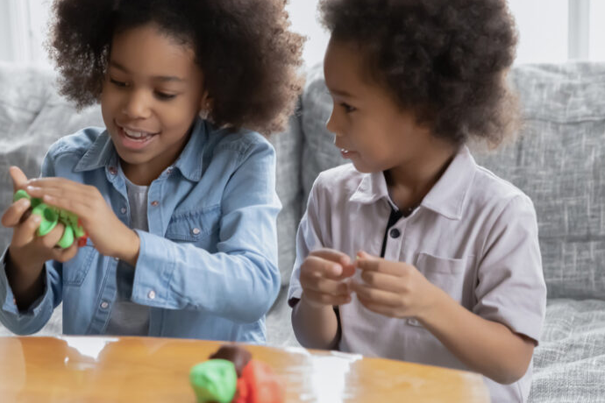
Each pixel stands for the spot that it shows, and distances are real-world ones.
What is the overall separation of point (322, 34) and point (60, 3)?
1.39m

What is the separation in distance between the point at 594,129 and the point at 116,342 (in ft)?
4.17

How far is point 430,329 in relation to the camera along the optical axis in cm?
116

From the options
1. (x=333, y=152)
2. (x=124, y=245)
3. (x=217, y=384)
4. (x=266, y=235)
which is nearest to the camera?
(x=217, y=384)

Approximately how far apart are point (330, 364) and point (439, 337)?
0.25 metres

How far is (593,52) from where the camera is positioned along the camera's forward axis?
266 cm

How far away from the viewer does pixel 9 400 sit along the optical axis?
0.89 metres

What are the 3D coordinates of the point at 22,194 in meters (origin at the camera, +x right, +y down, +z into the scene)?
(-0.33, -0.01, 1.10)

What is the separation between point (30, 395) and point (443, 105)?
662 millimetres

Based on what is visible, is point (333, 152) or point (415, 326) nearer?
point (415, 326)

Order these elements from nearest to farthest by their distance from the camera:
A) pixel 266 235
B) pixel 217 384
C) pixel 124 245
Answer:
pixel 217 384 < pixel 124 245 < pixel 266 235

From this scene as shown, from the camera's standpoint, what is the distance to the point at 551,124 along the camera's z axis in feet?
6.57

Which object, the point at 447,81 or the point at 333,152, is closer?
the point at 447,81

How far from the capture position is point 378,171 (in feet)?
4.42

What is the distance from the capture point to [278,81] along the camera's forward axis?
4.99 feet

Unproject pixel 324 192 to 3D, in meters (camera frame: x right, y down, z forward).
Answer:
(0.03, -0.01, 1.43)

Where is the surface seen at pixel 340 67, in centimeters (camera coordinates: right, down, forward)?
(5, -18, 130)

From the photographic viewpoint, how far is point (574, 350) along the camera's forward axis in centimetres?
175

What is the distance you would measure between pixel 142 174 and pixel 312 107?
71 cm

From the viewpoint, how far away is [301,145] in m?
2.19

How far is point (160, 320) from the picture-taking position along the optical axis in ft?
4.68

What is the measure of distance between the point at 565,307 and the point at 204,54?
95 centimetres
